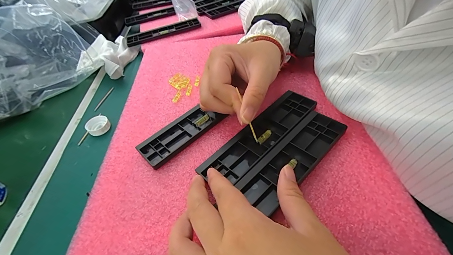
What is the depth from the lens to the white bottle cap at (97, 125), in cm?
31.9
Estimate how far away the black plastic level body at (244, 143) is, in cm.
24.5
